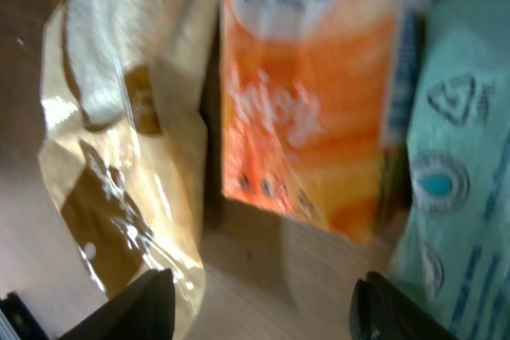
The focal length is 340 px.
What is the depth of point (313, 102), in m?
0.080
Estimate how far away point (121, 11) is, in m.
0.107
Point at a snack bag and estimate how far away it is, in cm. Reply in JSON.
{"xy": [312, 121], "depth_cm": 8.1}
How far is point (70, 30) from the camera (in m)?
0.183
